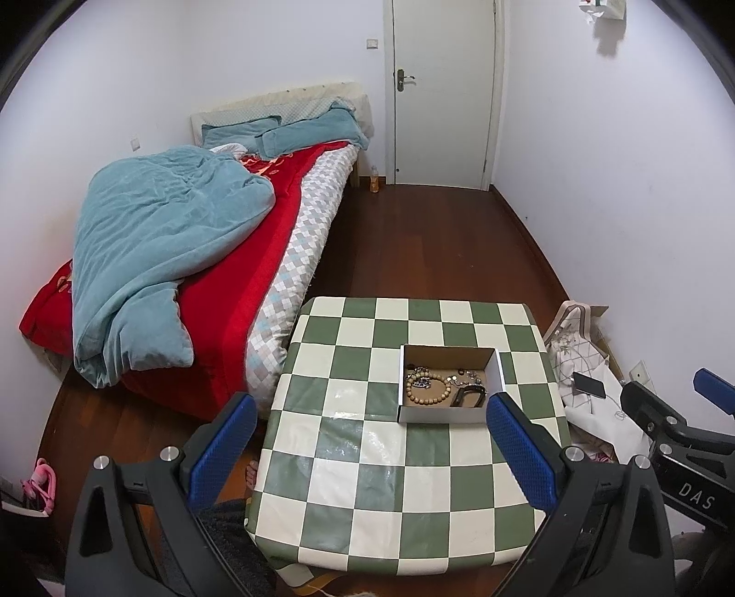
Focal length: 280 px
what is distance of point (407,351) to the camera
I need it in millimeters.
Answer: About 494 mm.
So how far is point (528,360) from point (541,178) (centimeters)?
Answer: About 138.7 cm.
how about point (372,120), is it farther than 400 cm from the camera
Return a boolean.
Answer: False
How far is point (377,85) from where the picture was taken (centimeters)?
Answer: About 161.6 cm.
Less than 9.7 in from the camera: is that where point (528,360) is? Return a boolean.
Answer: False
